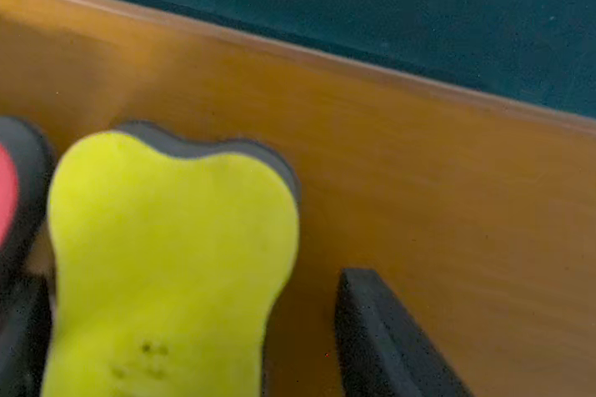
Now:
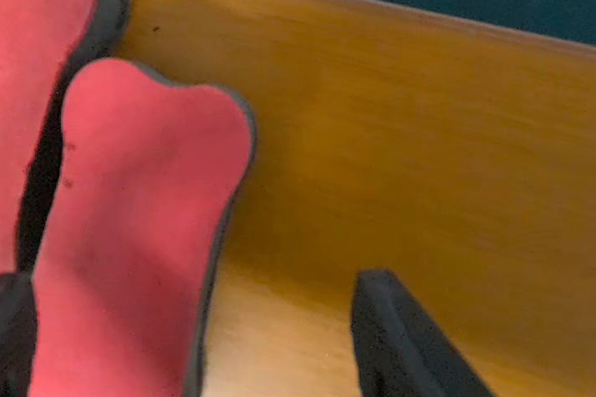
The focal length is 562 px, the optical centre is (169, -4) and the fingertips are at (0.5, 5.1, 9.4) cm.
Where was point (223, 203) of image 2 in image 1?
out of view
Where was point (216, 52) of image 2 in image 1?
[14, 77]
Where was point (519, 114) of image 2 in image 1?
[346, 154]
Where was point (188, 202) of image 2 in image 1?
out of view
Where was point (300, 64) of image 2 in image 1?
[108, 93]
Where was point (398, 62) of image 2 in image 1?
[216, 93]
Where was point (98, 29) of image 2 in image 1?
out of view
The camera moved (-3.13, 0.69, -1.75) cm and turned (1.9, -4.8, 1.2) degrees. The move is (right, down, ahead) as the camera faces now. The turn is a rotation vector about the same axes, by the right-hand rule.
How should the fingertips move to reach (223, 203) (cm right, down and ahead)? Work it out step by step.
In image 1: out of view, so can't triangulate
Estimated depth ~ 10.4 cm
Right of the camera ~ 1.0 cm
Down from the camera ~ 3.6 cm
From the fingertips = (right, down, depth) - fingertips = (1.0, 3.6, 10.4) - (0.5, 5.1, 9.4) = (0.5, -1.5, 1.0) cm
Between the fingers? no
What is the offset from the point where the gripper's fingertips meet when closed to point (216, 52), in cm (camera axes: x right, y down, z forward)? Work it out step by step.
In image 1: (14, 77)
Lens distortion: small
Corrected for the turn = (14, 77) rotated by (-1.9, 4.8, -1.2) degrees = (65, 97)
Disparity in x = 65 - 216 = -151 px
Pixels from centre = 65 - 169 = -104 px
Depth = (focal length * move right - pixels from centre * move ahead) / disparity = (562 * (-3.13) - (-104) * (-1.75)) / (-151) = (-1759.06 - 182) / (-151) = -1941.06 / (-151) = 12.9 cm
Right of the camera = (x - centre x) * depth / focal length = (216 - 169) * 12.9 / 562 = 1.1 cm
Down from the camera = (y - centre y) * depth / focal length = (52 - (-4)) * 12.9 / 562 = 1.3 cm
From the fingertips = (right, down, depth) - fingertips = (1.1, 1.3, 12.9) - (0.5, 5.1, 9.4) = (0.6, -3.8, 3.5) cm
Between the fingers? no
